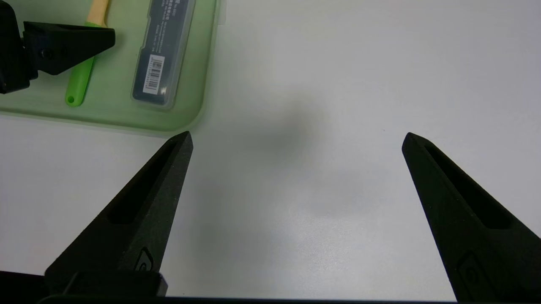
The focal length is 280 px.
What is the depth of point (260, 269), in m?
0.25
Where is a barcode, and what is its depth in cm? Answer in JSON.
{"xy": [154, 69], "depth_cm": 23.9}
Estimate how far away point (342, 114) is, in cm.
25.5
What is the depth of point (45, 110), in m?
0.25
